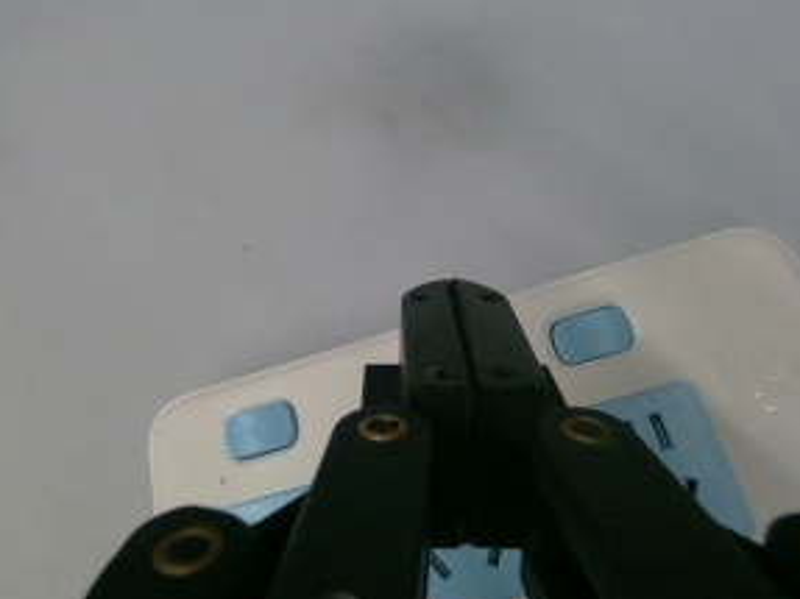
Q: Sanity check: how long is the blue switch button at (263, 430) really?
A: 1.8 centimeters
